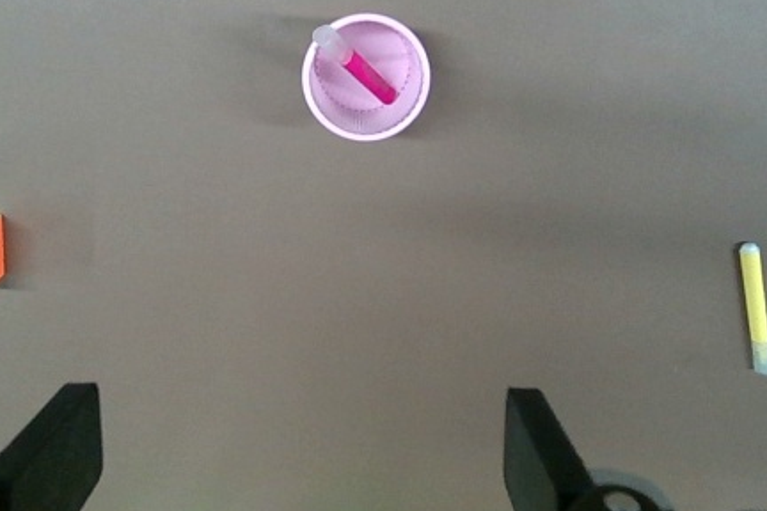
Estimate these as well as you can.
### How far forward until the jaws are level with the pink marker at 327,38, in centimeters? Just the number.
31

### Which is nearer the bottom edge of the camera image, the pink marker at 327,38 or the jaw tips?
the jaw tips

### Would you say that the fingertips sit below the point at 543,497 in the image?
no

